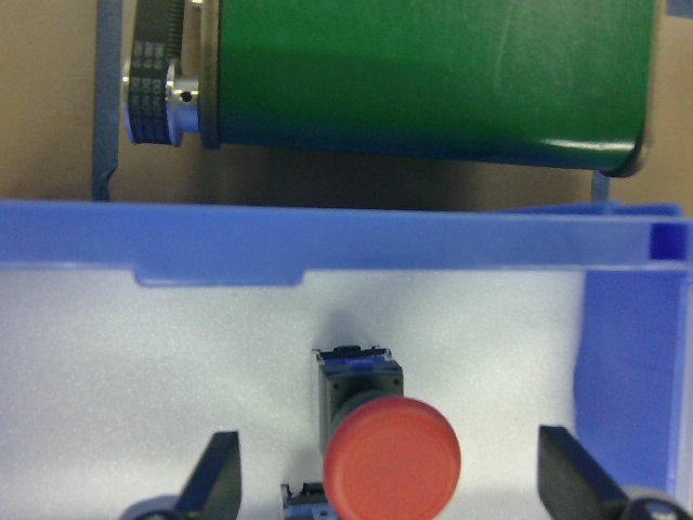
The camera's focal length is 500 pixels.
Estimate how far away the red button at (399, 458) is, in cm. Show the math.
True size ≈ 4.6 cm
Opposite edges: (325, 458), (460, 458)
Size in pixels = 460 - 325 = 135 px
Depth = focal length * true size / size in pixels = 500 * 4.6 / 135 = 17.0 cm
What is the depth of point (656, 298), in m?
0.202
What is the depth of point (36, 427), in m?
0.208
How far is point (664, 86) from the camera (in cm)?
25.9
